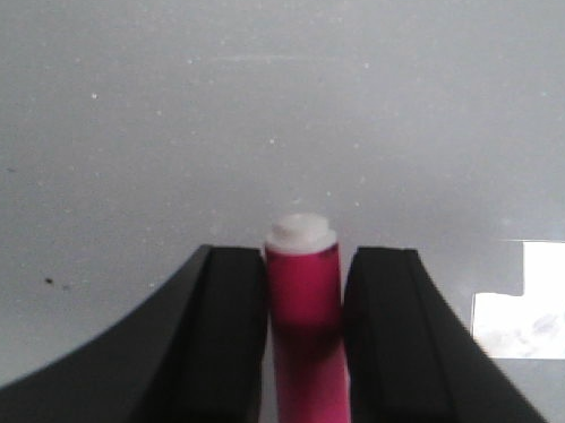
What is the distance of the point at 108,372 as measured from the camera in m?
0.074

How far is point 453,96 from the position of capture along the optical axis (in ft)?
0.390

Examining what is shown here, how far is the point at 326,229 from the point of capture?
0.359ft

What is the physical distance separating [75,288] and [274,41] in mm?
72

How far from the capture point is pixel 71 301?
0.431 ft

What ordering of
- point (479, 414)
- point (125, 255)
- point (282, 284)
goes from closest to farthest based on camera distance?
point (479, 414) → point (282, 284) → point (125, 255)

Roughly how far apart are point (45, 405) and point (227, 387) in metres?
0.022

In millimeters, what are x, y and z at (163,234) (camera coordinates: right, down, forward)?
(-27, 5, 127)

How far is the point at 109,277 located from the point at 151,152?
0.030m

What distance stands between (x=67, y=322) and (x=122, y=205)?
3.0 centimetres

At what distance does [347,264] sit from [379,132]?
31 millimetres

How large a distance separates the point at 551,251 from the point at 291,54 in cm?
7.4

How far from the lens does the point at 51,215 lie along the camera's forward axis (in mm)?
127

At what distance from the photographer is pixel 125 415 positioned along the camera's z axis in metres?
0.065

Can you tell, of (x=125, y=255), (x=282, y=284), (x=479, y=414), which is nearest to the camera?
(x=479, y=414)

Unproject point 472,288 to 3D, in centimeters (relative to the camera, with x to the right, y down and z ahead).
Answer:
(4.4, 1.8, 12.8)

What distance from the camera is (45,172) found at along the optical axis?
125mm

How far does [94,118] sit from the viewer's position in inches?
4.82

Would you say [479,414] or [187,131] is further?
[187,131]

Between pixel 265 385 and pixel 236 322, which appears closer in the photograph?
pixel 236 322

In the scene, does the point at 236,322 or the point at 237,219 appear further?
the point at 237,219

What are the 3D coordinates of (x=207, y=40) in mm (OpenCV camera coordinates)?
(-16, -37, 118)

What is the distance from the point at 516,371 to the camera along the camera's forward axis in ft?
0.432
